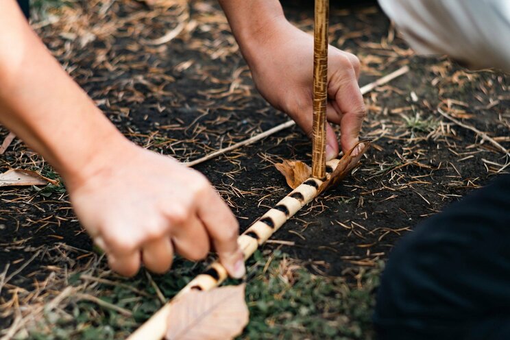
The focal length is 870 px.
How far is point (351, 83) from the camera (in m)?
0.82
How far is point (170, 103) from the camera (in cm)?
101.6
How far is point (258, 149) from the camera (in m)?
0.91
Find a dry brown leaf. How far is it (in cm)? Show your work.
Position in the image: (332, 179)
Endpoints: (285, 177), (369, 147)
Size in pixels = √((369 − 285)² + (177 − 147)²) = 89 px
Real size ≈ 8.3 cm
Distance = focal length × real size ÷ size in pixels = 870 × 8.3 ÷ 89 = 81.1 cm
